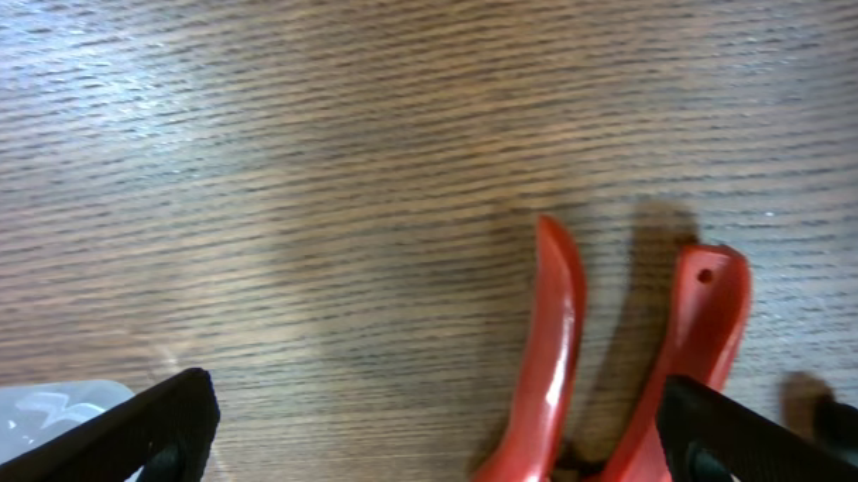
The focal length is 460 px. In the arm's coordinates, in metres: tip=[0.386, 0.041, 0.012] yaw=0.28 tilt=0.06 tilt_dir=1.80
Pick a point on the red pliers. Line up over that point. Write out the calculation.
Red pliers: pixel (711, 289)
Where the gripper would land: (435, 327)
Offset right in the image: about 0.061 m
Offset up in the image: about 0.018 m
Image right, in the arm's axes = (cos(yaw), sin(yaw)) = (cos(0.28), sin(0.28)) = (0.961, 0.276)
Image up, in the arm's axes = (-sin(yaw), cos(yaw)) = (-0.276, 0.961)
Move = offset right * image right + offset up * image up = 0.061 * (0.961, 0.276) + 0.018 * (-0.276, 0.961) = (0.054, 0.034) m
Target = tip + move = (0.386, 0.041) + (0.054, 0.034) = (0.440, 0.075) m
Distance to move = sqrt(0.054^2 + 0.034^2) = 0.064 m
Lined up before moving (within 0.02 m)? 0.064 >= 0.02, so no
